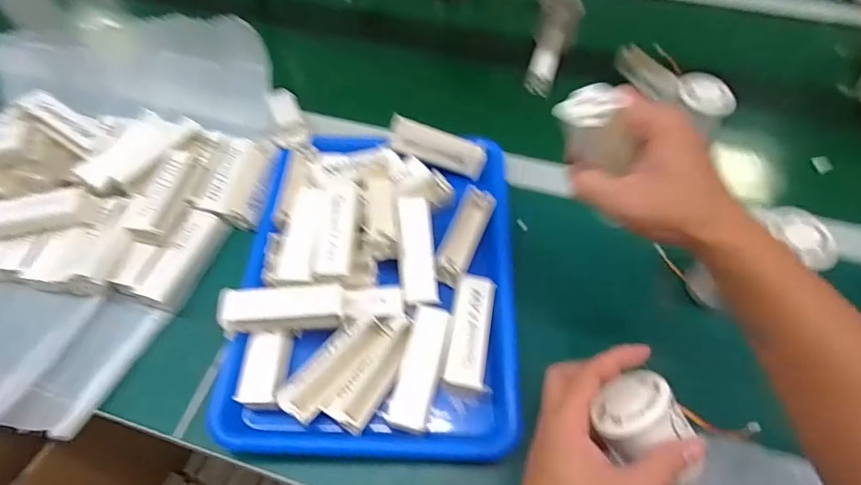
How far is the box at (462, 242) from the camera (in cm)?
47.1
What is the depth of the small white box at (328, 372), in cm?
40.3
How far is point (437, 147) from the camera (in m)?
0.51
